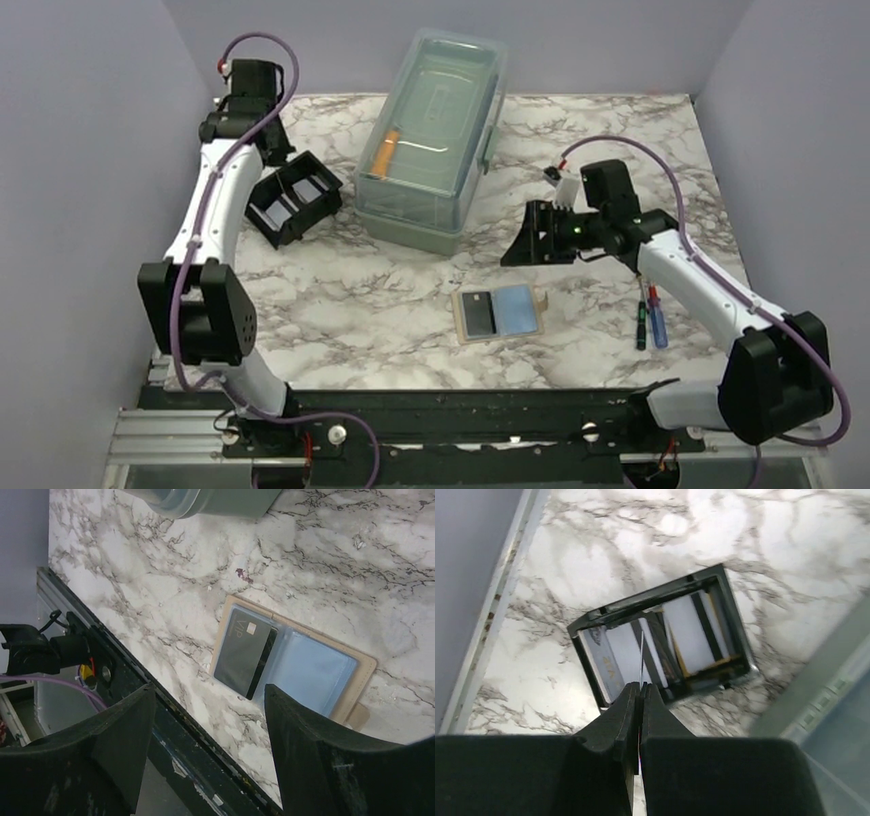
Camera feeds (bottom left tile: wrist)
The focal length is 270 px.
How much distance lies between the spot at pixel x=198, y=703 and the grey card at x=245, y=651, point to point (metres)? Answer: roughly 0.13 metres
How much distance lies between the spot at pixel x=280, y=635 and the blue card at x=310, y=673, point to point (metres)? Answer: roughly 0.04 metres
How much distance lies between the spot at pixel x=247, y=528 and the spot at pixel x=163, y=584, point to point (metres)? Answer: roughly 0.15 metres
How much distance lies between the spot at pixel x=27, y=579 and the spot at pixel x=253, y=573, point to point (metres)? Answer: roughly 0.66 metres
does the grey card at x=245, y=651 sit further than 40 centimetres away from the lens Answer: no
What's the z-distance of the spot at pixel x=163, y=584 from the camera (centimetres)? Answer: roughly 36 centimetres
